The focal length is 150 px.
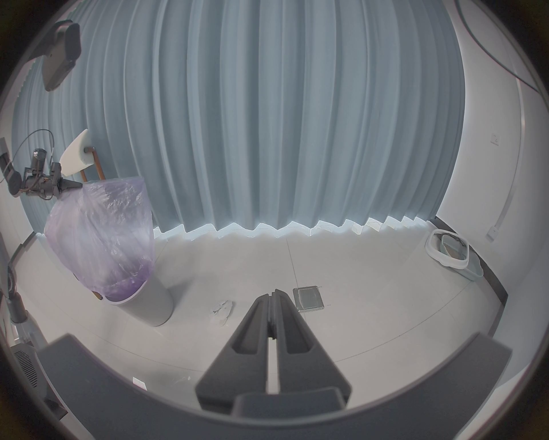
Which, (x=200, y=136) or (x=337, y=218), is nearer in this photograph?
(x=200, y=136)

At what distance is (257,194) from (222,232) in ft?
1.152

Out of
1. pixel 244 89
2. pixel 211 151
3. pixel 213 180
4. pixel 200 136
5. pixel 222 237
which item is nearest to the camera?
pixel 244 89

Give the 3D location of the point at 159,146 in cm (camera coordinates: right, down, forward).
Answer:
(-65.0, -41.7, 65.4)

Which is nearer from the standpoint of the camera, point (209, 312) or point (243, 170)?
point (209, 312)

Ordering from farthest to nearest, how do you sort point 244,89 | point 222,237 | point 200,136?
point 222,237 > point 200,136 > point 244,89

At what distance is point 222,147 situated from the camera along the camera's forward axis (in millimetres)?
708

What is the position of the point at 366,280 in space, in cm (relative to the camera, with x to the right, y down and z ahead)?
(45.0, 29.2, 62.5)

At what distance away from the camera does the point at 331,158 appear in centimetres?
74.4

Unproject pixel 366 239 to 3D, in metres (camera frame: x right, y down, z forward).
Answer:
(0.603, 0.125, 0.871)

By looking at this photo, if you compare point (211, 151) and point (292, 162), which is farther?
point (292, 162)

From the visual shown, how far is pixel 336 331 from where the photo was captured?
44.8cm

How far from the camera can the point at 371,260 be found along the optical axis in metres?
0.728

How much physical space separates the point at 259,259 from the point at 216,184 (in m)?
0.471

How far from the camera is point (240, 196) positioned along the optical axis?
827mm

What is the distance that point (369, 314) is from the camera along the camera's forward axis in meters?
0.484

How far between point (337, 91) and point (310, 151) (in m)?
0.341

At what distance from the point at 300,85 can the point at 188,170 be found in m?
0.732

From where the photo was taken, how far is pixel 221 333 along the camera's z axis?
44.9 cm

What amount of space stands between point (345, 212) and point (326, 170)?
0.305 metres

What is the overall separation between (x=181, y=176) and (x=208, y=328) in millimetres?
748

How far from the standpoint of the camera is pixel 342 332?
1.447 feet

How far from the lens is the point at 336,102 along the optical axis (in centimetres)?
57.2
